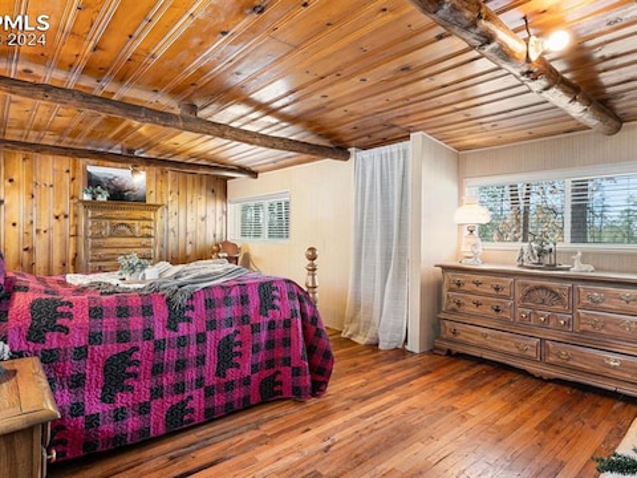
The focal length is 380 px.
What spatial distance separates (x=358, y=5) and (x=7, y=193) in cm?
533

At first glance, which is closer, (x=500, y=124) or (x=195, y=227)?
(x=500, y=124)

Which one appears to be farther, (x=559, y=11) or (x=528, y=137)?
(x=528, y=137)

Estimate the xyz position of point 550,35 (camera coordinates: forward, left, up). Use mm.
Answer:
(2064, -1231, 1086)

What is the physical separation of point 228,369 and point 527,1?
265 cm

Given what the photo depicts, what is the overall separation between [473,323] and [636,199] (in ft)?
5.64

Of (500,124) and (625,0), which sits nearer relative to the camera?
(625,0)

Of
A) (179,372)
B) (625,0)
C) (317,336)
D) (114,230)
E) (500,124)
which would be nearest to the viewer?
(625,0)

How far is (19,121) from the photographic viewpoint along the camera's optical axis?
3.78 metres

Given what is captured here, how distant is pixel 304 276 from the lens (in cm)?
549

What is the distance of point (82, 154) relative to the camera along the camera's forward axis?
471cm

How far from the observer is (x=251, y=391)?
266cm

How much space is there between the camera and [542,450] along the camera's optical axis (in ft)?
7.21

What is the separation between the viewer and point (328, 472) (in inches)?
77.1

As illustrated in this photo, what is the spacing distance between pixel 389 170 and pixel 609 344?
2481 mm

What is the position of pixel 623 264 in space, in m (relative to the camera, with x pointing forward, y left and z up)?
(3.36, -2.62, -0.22)

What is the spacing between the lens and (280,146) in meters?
3.95

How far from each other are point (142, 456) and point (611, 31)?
11.1 ft

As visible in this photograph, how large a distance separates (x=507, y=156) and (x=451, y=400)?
255 centimetres

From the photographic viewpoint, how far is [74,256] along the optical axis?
5.41 m

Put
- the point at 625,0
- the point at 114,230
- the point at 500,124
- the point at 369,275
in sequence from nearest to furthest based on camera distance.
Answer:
the point at 625,0 < the point at 500,124 < the point at 369,275 < the point at 114,230

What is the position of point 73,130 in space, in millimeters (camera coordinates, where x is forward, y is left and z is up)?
(4103, 2694, 1188)

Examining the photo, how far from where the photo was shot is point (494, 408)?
107 inches
